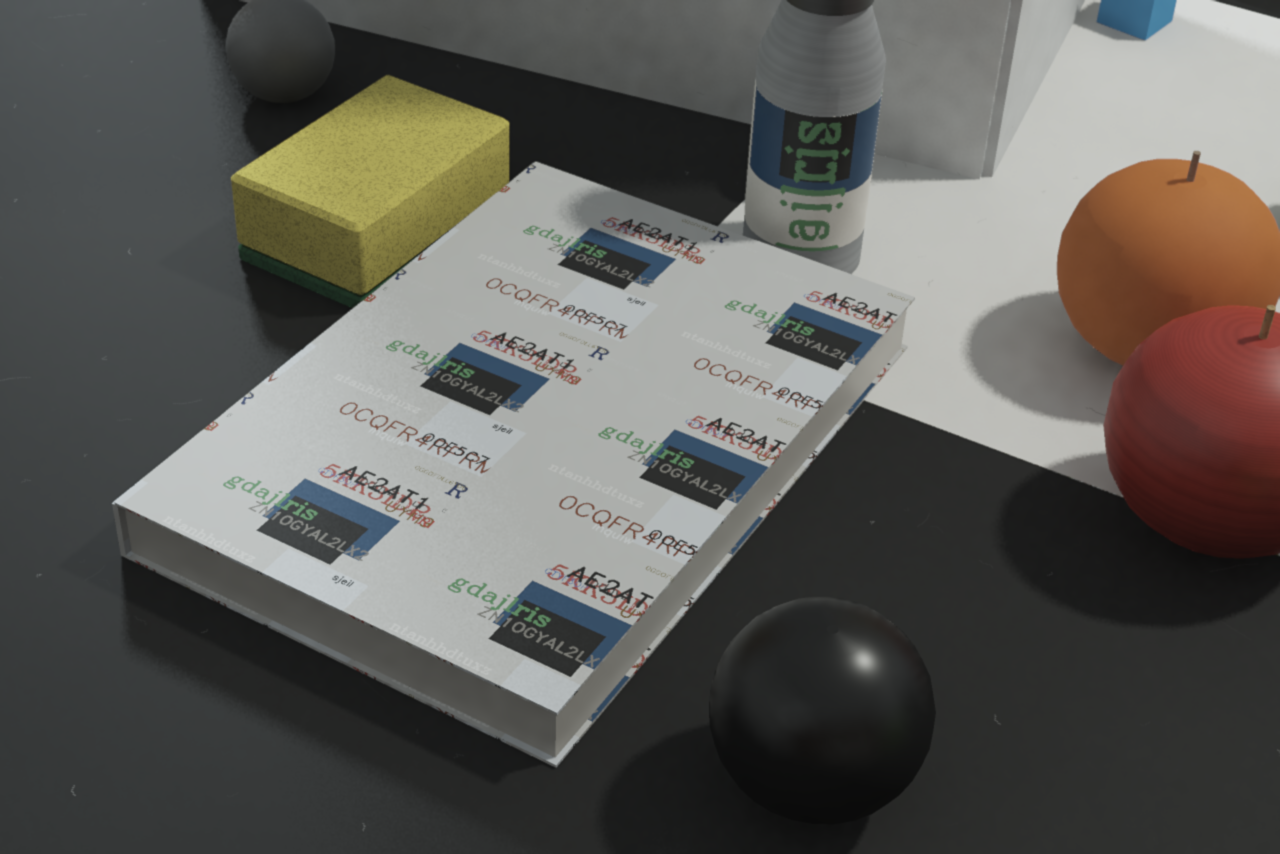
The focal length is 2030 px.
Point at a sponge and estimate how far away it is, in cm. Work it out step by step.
Pixel: (368, 188)
Endpoints: (261, 267), (463, 104)
Size in pixels = sqrt((463 - 261)^2 + (267 - 104)^2) = 260 px
Actual size ≈ 9.3 cm
Distance from the camera = focal length * actual size / size in pixels = 2030 * 9.3 / 260 = 72.6 cm
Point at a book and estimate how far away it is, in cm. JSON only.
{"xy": [521, 452], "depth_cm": 59.4}
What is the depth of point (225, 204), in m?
0.73
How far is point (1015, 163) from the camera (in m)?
0.77
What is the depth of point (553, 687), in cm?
52.2
